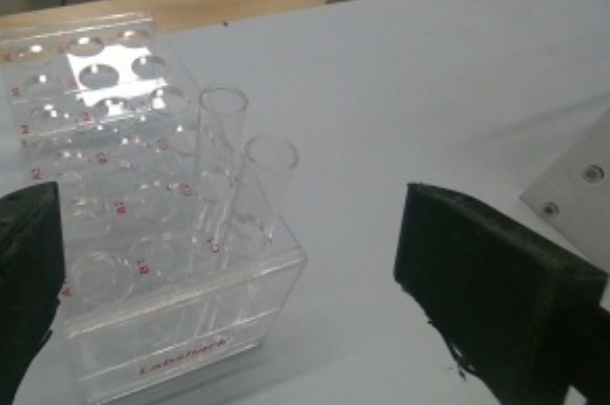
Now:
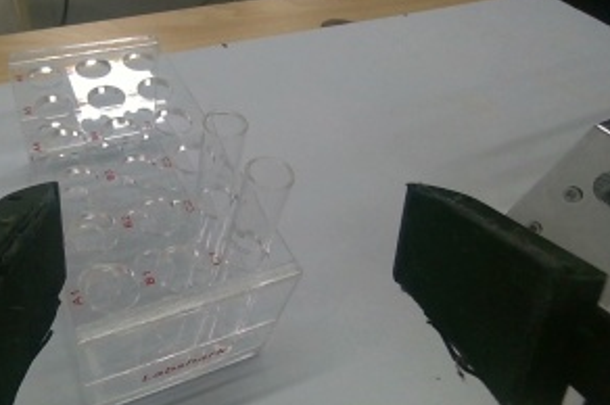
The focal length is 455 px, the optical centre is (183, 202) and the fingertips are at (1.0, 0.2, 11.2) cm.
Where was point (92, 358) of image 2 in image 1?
[87, 351]
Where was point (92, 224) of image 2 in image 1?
[85, 210]
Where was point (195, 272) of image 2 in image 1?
[194, 260]
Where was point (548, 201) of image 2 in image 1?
[566, 181]
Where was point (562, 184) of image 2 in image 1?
[582, 164]
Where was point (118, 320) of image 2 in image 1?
[112, 312]
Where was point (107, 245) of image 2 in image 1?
[100, 232]
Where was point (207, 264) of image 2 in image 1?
[206, 251]
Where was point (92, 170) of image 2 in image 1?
[84, 153]
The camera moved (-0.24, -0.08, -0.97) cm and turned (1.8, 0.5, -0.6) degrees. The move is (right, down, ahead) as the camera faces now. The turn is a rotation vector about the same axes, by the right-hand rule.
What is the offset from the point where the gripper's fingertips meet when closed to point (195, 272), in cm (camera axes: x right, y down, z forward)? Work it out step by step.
In image 1: (194, 260)
Lens distortion: small
Without the rotation = (194, 260) rotated by (-1.8, -0.5, 0.6) degrees = (189, 275)
Shift in x = 189 - 195 = -6 px, too small to triangulate
Estimated depth ≈ 15.4 cm
Right of the camera = (x - centre x) * depth / focal length = (195 - 183) * 15.4 / 455 = 0.4 cm
Down from the camera = (y - centre y) * depth / focal length = (272 - 202) * 15.4 / 455 = 2.4 cm
From the fingertips = (right, down, depth) - fingertips = (0.4, 2.4, 15.4) - (1.0, 0.2, 11.2) = (-0.6, 2.2, 4.2) cm
Would the fingertips close on that exact spot? no
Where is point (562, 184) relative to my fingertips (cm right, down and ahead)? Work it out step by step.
In image 1: (582, 164)
Lens distortion: small, but the parallax is too slight for a reliable depth
Estimated depth ≈ 24.2 cm
Right of the camera ≈ 20.4 cm
Down from the camera ≈ -1.0 cm
From the fingertips = (right, down, depth) - fingertips = (20.4, -1.0, 24.2) - (1.0, 0.2, 11.2) = (19.4, -1.2, 13.0) cm
Would the fingertips close on that exact spot? no
